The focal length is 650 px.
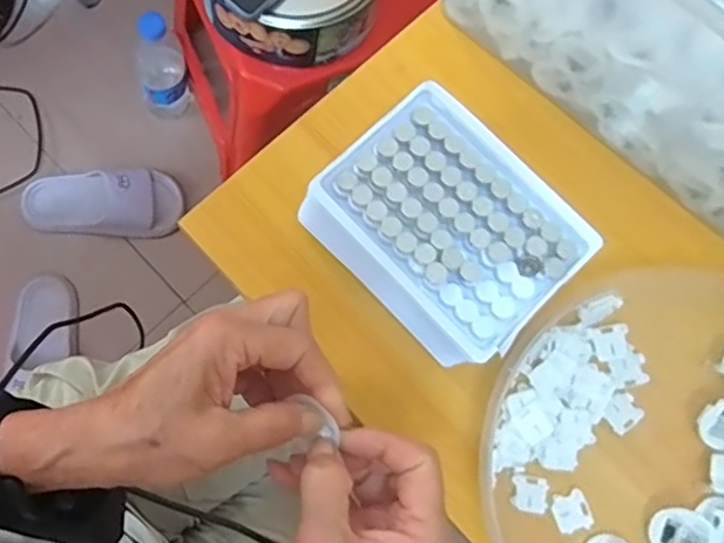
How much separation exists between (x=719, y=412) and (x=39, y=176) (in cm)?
81.5

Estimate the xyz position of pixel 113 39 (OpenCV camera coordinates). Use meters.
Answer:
(-0.373, -0.350, 0.929)

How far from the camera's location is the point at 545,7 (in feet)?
1.323

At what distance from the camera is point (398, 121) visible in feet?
1.210

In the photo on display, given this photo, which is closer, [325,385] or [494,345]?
[325,385]

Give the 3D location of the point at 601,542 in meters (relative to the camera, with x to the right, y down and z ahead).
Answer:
(0.131, 0.153, 0.401)

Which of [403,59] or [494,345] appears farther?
[403,59]

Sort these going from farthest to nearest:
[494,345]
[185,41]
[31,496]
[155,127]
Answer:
[155,127] → [185,41] → [494,345] → [31,496]

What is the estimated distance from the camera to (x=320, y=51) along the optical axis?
66.0cm

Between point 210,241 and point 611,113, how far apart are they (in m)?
0.256

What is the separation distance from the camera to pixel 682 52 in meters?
0.391

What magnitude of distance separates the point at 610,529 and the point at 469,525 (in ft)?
0.277

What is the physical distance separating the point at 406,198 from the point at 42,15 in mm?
816

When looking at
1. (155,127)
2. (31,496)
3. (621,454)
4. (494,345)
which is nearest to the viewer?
(31,496)

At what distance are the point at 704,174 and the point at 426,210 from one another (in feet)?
0.582

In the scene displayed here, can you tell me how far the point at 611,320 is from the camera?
426 millimetres

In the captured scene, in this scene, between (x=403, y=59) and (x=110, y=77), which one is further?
(x=110, y=77)

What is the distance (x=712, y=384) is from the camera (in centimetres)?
43.3

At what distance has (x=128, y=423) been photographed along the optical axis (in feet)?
0.837

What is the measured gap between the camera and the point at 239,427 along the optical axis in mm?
270

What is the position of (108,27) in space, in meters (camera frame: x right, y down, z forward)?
(-0.383, -0.370, 0.935)

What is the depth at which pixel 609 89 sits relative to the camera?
16.29 inches

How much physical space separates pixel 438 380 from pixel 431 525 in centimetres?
12.9
